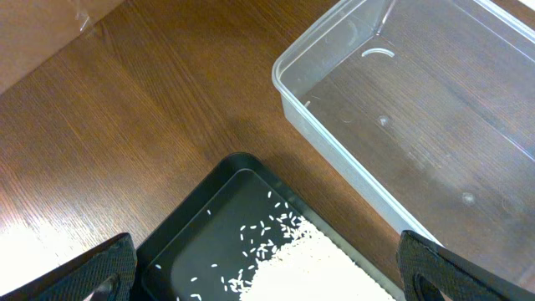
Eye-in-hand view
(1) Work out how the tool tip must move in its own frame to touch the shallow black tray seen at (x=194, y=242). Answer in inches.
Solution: In the end effector's own frame, reaching the shallow black tray seen at (x=194, y=242) takes a move of 3.1 inches left, 5.6 inches down and 5.7 inches forward.
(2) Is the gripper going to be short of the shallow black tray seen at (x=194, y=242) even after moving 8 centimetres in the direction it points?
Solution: yes
